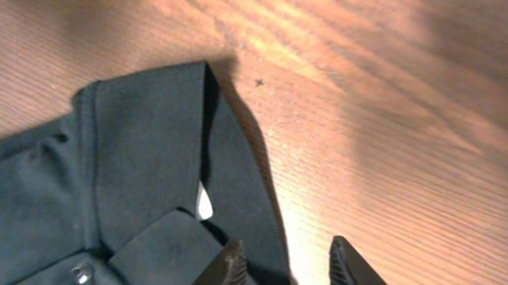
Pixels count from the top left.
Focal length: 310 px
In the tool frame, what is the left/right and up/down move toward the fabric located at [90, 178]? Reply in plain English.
It's 131mm left and 33mm down in the gripper's frame.
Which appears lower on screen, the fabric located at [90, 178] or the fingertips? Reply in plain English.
In the camera image, the fingertips appear lower than the fabric located at [90, 178].
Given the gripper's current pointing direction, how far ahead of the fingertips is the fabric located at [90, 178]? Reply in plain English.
I'd say 107mm.
